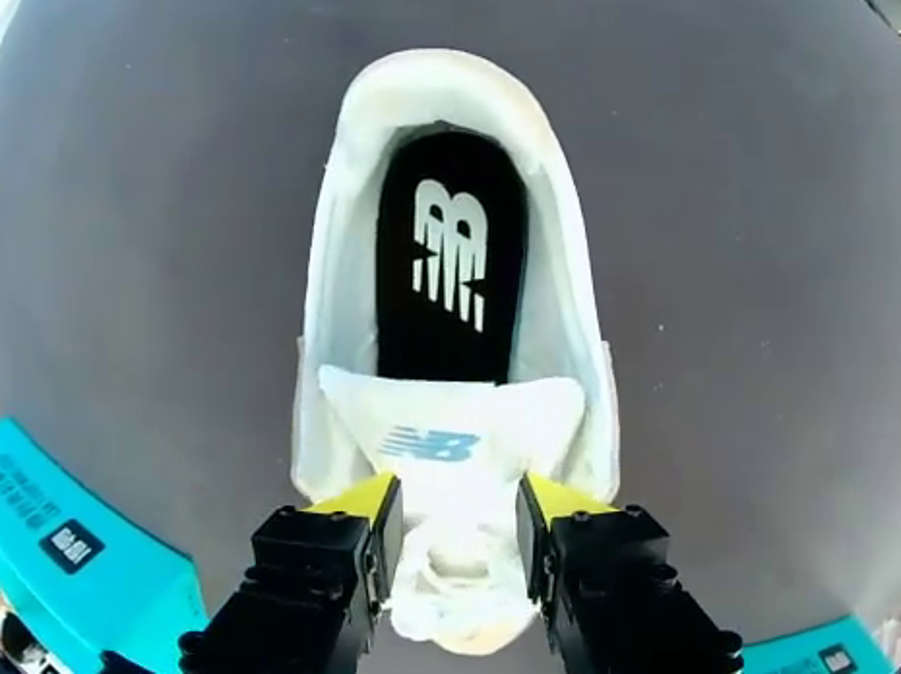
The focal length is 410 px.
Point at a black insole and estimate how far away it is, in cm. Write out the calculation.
Location: (450, 237)
Opposite edges: (376, 250), (523, 256)
Apparent span = sqrt((523 - 376)**2 + (256 - 250)**2) = 147 px
True span ~ 5.7 cm
Depth = focal length * true span / apparent span = 410 * 5.7 / 147 = 15.9 cm
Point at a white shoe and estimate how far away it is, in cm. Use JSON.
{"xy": [467, 330], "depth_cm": 16.3}
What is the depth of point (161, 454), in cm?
23.6
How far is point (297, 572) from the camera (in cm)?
6.7
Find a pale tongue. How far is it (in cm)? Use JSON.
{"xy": [458, 444], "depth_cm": 12.0}
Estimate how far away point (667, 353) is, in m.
0.201
